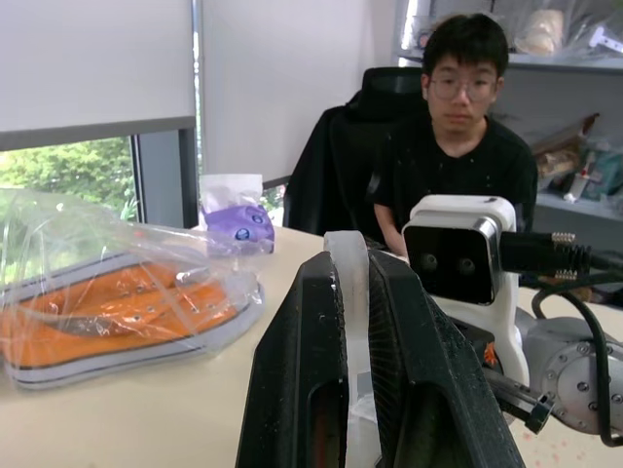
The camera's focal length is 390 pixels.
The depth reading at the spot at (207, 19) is 89.0 cm.
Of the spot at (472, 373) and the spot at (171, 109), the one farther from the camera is the spot at (171, 109).
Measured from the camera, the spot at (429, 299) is 7.5 cm away.
